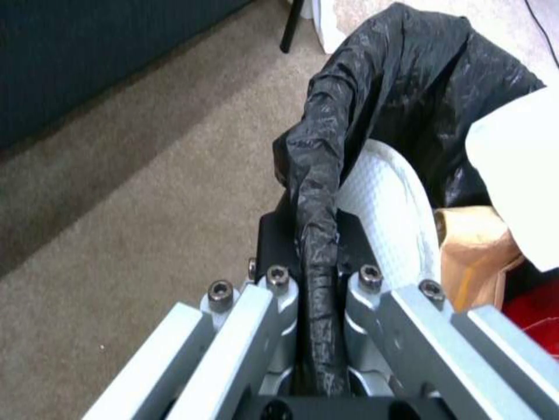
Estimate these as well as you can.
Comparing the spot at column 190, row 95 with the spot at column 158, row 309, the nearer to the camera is the spot at column 158, row 309.
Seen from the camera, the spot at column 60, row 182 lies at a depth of 0.446 m.
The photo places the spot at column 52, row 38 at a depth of 0.244 m.
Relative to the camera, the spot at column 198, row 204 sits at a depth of 0.508 m.
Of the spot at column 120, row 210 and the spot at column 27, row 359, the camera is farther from the spot at column 120, row 210.
